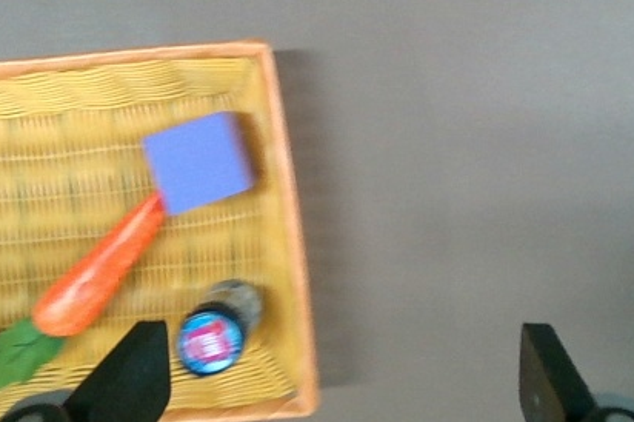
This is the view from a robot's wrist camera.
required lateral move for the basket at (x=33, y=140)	left
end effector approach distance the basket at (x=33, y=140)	32.8 cm
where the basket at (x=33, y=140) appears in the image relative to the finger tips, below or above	above
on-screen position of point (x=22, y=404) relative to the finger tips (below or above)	below
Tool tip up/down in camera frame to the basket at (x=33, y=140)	up
